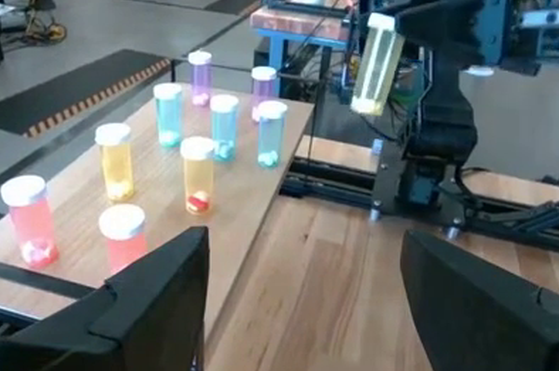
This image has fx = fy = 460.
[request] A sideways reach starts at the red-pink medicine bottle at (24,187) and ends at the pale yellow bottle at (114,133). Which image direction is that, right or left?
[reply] right
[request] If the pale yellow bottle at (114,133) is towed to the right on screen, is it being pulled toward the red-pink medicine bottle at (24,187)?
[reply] no
